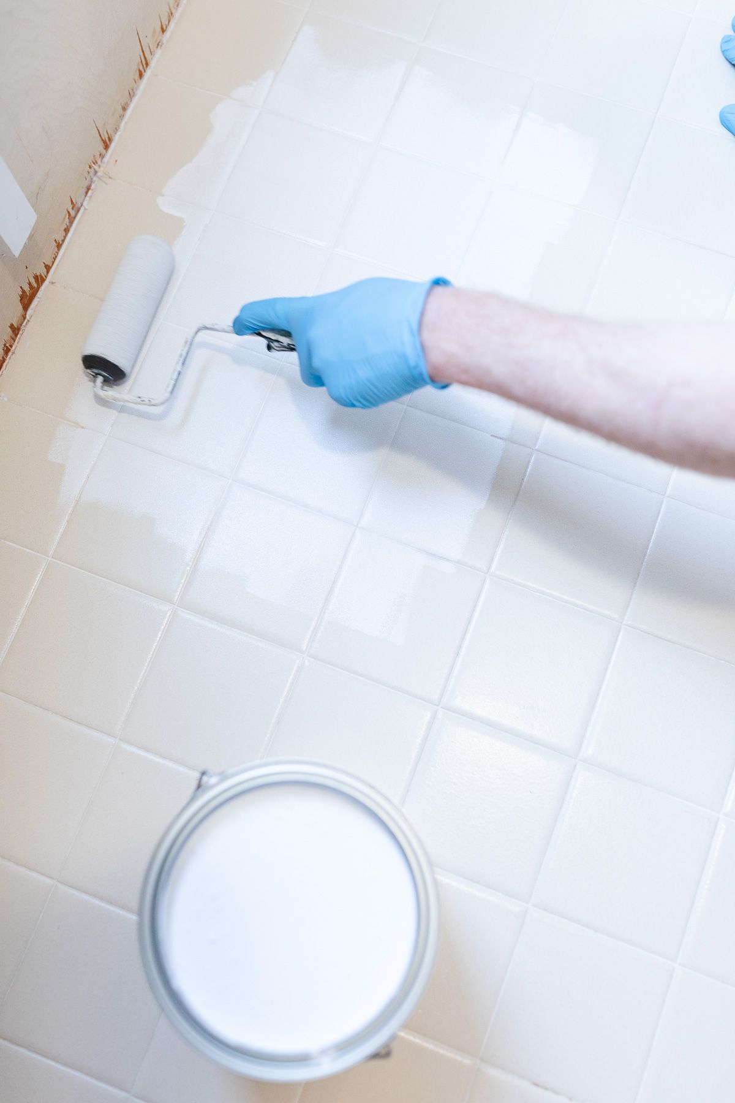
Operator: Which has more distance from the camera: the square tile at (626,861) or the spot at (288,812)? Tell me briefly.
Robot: That's the square tile at (626,861).
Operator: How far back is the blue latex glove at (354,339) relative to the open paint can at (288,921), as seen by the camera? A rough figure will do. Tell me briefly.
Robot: Around 0.11m, I think.
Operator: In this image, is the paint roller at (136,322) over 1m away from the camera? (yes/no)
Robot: no
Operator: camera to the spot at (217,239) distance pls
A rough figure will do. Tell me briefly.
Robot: About 0.82m from the camera.
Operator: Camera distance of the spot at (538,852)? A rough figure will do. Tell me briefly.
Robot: The camera is 0.72m from the spot at (538,852).
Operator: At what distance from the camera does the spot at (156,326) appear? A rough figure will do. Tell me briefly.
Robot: Approximately 0.80m.
